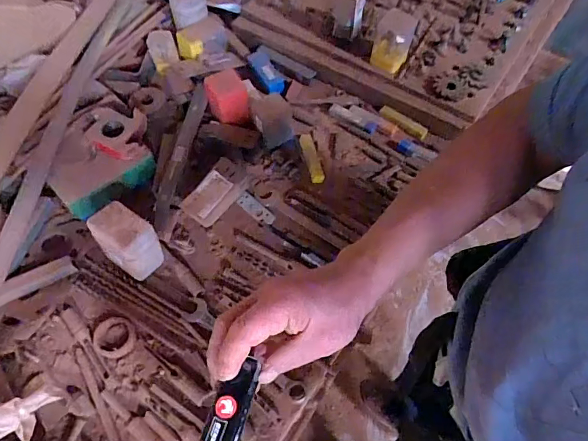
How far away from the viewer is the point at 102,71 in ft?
2.673

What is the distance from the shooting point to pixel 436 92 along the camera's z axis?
30.09 inches

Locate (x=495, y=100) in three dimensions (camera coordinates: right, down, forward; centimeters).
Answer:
(37.1, -22.0, 79.0)

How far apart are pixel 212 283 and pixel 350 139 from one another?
13.98 inches

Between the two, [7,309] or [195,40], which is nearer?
[7,309]

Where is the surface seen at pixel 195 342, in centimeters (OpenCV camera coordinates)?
(-13.5, 16.8, 58.3)

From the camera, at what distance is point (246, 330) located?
30.3 cm

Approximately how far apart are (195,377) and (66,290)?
229 millimetres

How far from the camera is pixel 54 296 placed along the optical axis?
1.993ft

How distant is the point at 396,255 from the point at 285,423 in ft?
1.019

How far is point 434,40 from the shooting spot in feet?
2.682

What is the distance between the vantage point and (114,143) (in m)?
0.666

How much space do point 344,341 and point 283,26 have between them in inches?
28.01

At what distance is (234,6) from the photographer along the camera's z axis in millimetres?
922

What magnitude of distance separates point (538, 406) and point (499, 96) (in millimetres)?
666

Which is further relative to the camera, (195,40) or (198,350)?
(195,40)

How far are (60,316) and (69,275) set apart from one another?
0.058 m

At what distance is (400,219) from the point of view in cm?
36.7

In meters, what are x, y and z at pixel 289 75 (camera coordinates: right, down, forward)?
(-0.009, -0.283, 0.846)

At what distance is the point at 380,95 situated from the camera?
2.630ft

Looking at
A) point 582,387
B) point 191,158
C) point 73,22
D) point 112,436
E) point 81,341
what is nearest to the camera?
point 582,387

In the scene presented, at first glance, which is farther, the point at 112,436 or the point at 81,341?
the point at 81,341

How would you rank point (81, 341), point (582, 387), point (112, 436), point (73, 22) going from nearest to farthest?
point (582, 387)
point (112, 436)
point (81, 341)
point (73, 22)
